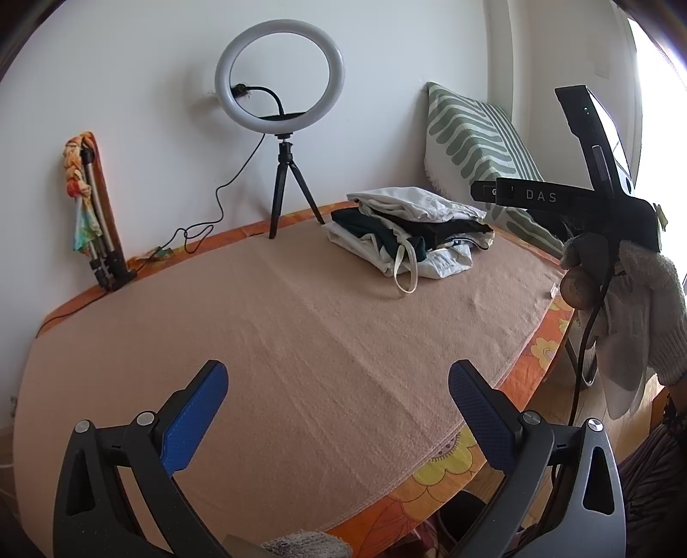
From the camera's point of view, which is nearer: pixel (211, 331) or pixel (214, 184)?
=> pixel (211, 331)
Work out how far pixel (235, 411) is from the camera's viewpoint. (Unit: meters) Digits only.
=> 0.218
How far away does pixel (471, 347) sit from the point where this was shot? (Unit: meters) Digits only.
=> 0.281
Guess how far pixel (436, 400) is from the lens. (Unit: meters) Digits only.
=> 0.227
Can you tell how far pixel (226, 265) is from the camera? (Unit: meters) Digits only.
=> 0.431
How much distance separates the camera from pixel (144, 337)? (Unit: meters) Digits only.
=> 0.290
